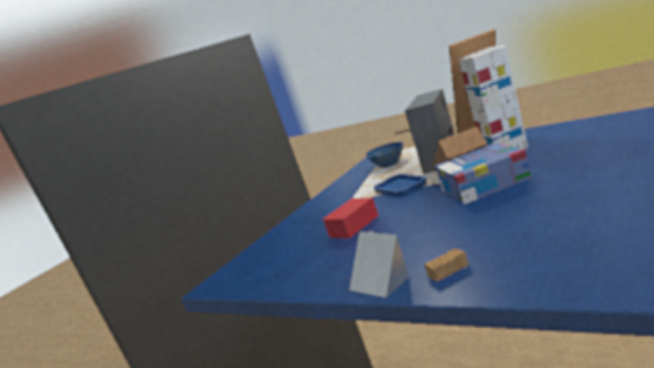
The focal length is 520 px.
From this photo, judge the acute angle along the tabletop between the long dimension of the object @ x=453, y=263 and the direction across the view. 21 deg
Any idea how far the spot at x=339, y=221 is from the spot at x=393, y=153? 14 inches
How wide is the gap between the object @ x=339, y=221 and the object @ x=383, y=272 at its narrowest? 6 inches
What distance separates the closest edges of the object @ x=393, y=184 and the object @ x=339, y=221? 3 inches
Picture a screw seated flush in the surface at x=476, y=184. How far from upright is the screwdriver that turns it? 90 deg
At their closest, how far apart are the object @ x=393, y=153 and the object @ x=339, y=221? 10 inches
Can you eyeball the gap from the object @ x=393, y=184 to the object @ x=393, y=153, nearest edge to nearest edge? 4 inches
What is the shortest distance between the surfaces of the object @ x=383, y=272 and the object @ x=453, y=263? 1 inch
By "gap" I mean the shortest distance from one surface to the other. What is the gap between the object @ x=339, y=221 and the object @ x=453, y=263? 10 inches
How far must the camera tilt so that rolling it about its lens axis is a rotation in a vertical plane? 15 deg
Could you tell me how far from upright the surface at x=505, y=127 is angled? 0 deg
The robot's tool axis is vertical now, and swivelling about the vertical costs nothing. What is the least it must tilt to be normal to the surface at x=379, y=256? 51 deg
